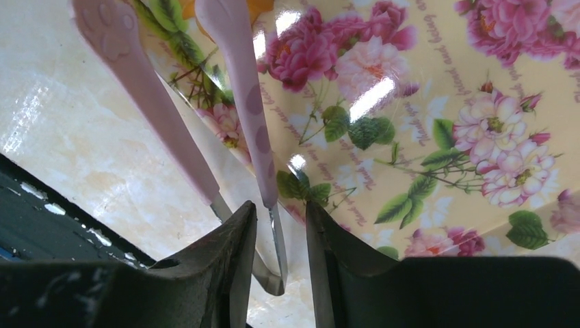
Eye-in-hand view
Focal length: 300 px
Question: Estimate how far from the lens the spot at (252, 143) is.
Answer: 119 mm

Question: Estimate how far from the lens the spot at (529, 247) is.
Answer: 161 mm

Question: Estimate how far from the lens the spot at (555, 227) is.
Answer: 158 mm

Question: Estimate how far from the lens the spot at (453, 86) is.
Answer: 134 mm

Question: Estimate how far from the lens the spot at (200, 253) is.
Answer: 81 mm

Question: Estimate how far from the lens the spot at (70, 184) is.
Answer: 177 mm

